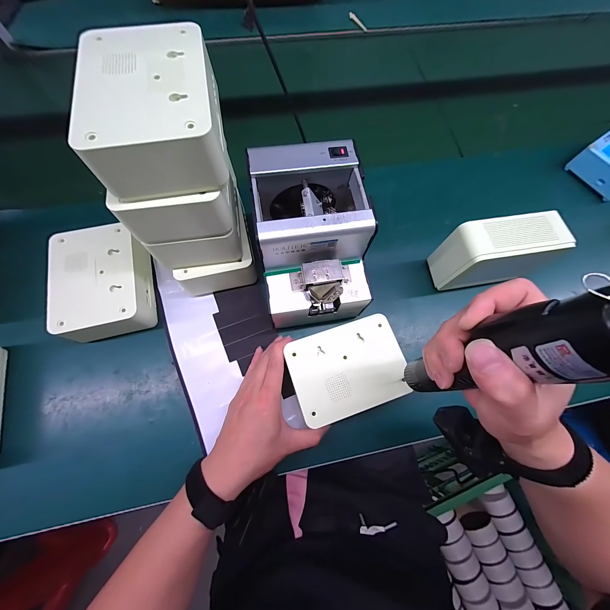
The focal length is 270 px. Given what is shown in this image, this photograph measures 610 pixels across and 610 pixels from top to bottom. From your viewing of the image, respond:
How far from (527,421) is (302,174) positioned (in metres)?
0.294

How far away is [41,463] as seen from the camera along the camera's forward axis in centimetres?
32.0

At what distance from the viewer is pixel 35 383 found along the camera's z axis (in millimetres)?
357

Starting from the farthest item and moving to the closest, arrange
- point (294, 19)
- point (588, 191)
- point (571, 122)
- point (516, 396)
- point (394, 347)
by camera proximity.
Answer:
point (294, 19) → point (571, 122) → point (588, 191) → point (394, 347) → point (516, 396)

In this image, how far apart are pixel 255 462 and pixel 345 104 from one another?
0.662 m

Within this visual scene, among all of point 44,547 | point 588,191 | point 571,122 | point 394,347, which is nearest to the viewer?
point 394,347

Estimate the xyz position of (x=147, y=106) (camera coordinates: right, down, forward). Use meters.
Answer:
(-0.123, -0.155, 0.206)

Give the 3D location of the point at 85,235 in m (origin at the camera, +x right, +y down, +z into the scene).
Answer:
(-0.290, -0.092, 0.349)

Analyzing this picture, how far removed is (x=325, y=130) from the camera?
1.649 feet

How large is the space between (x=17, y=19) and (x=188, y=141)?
0.808 metres

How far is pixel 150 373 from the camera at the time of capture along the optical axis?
356 millimetres

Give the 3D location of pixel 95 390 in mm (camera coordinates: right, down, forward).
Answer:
(-274, 112, 347)

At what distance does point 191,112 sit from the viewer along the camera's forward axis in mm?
204

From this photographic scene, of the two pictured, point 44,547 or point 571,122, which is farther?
point 44,547

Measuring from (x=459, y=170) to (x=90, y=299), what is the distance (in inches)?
24.76

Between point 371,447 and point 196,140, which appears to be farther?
point 371,447

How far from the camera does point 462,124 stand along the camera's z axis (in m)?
0.538

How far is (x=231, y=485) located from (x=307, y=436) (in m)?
0.090

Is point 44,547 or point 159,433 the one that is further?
point 44,547

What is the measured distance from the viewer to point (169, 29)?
0.231 metres

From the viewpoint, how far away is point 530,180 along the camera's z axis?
0.495 m

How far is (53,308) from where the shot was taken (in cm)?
32.1

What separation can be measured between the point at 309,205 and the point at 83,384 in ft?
1.212
